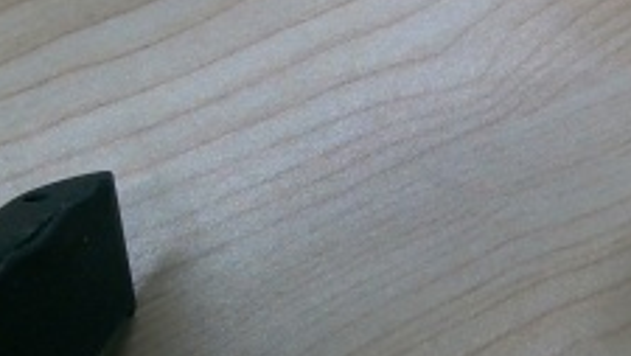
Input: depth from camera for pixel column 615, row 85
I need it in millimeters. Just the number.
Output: 110
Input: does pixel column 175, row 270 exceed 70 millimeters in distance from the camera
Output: yes
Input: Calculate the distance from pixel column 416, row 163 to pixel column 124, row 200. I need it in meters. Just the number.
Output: 0.051
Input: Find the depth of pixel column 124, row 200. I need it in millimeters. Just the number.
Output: 108
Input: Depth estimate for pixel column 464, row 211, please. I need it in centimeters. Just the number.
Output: 10.2
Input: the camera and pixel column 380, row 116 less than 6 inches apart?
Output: yes
